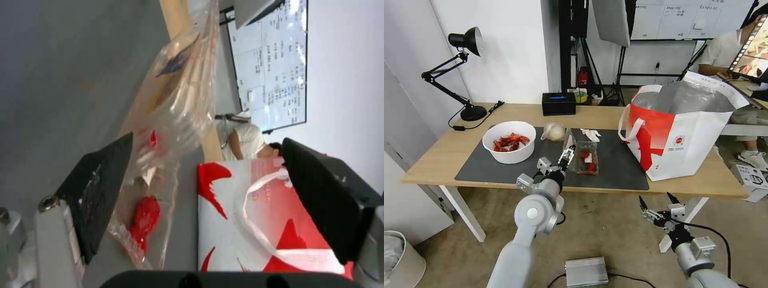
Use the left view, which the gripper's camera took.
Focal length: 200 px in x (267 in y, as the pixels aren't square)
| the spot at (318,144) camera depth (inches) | 119.2 |
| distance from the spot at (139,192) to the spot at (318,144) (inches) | 136.9 |
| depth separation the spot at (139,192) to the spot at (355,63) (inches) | 85.4 |
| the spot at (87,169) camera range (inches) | 3.4 |
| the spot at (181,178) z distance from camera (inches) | 14.8 |
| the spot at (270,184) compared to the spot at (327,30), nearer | spot at (270,184) |
